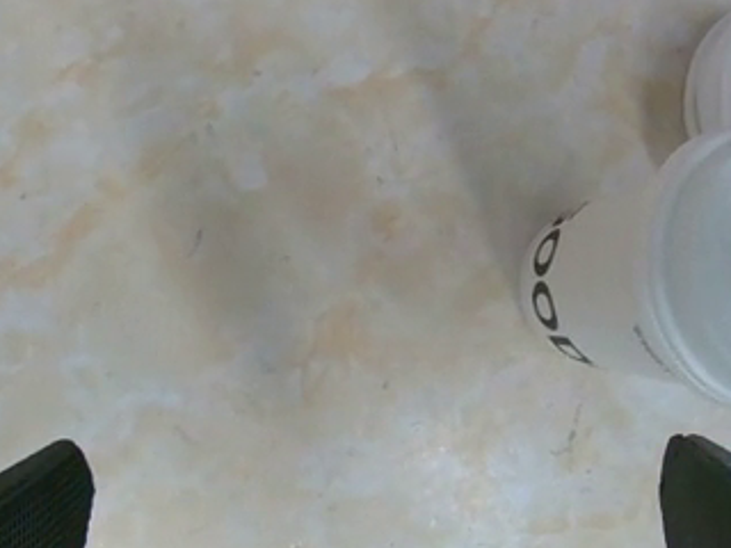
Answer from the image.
The distance between the lens and the takeout coffee near x=702, y=270 is 289 millimetres.
The depth of pixel x=229, y=412 is 358 millimetres.
From the look of it, pixel x=670, y=243 is 290 millimetres from the camera.
The camera depth at pixel x=35, y=144 is 343 millimetres.
Pixel x=21, y=323 appears at a camera distance of 337 millimetres.
When pixel x=700, y=359 and pixel x=314, y=302 are compared by distance to the camera, the closer is pixel x=700, y=359.
The distance between the lens and pixel x=412, y=46 is 393 millimetres.
